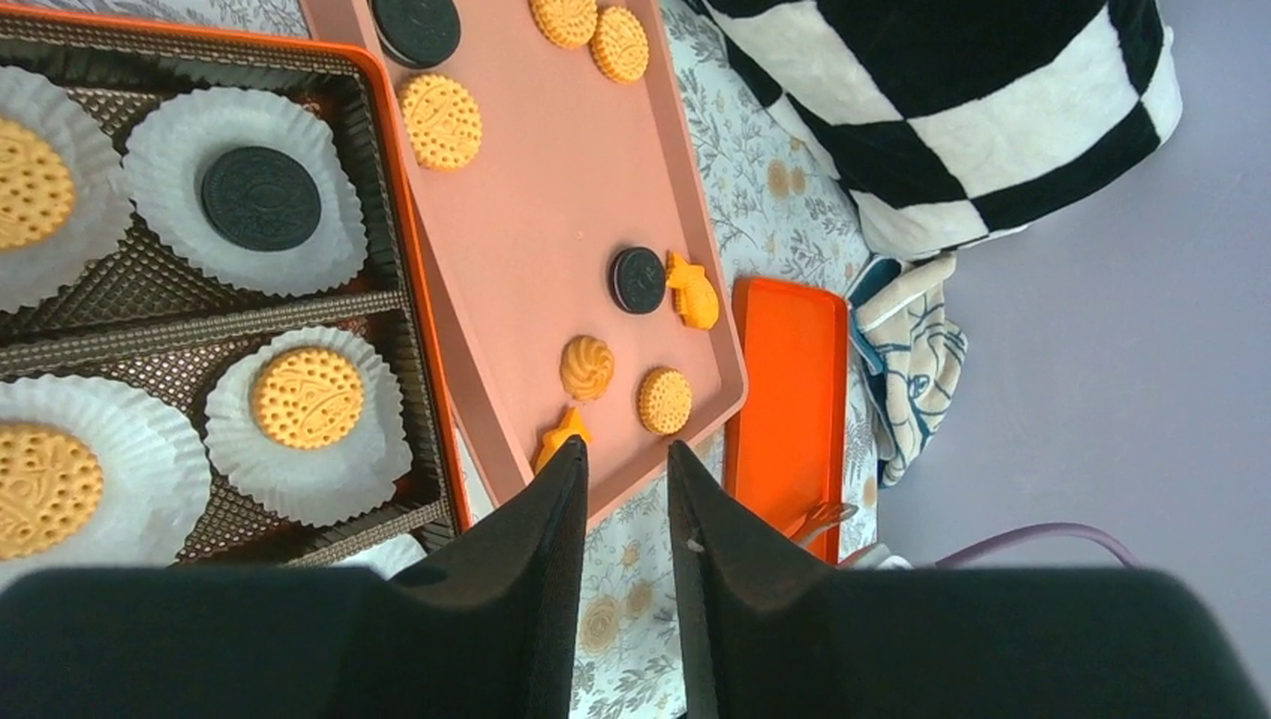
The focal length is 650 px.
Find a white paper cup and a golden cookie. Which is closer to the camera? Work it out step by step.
White paper cup: at (213, 120), depth: about 26.9 cm
Golden cookie: at (50, 471), depth: about 23.1 cm
Comparison: 23.1 < 26.9
Closer: golden cookie
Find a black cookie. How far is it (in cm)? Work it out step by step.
Pixel: (258, 193)
Edge pixels: (261, 147), (261, 250)
Span in the image = 250 - 147 = 103 px
True span: about 4.5 cm
Depth = focal length * true span / span in the image = 650 * 4.5 / 103 = 28.4 cm
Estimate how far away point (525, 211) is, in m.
0.386
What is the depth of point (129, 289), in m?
0.253
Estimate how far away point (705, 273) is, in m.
0.496
